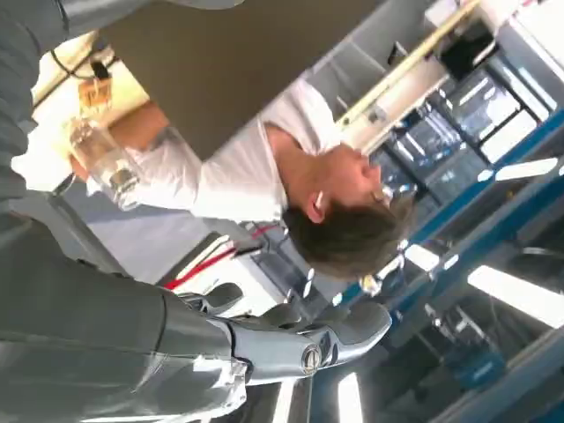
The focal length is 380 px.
What's the distance to the point at (x=56, y=69) from the camera position, in meters? Roughly is fine.
Answer:
0.5
Give me the difference in range between the point at (x=469, y=52) and the point at (x=557, y=353), the first being farther. Measure in meters. Roughly is fine.
Answer:
0.8
Would you say the point at (x=63, y=125) or the point at (x=196, y=108) is farther from the camera?
Answer:
point at (x=63, y=125)
i need the depth for the point at (x=308, y=396)
Measure in meters. Roughly is fine.
Answer:
3.7
How far from the camera would you say the point at (x=365, y=370) is, in meters? Roughly is fine.
Answer:
3.7
dist the point at (x=63, y=125) to the point at (x=469, y=52), in meters? Roughly is fine.
Answer:
2.9
